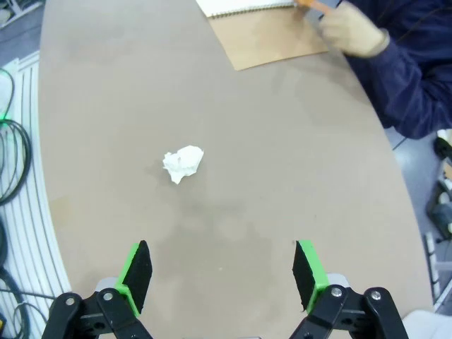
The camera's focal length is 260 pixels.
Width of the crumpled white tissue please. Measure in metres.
Around 0.039 m across.

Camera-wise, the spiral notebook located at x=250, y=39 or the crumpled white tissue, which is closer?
Should be the crumpled white tissue.

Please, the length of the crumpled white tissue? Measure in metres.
My estimate is 0.057 m.

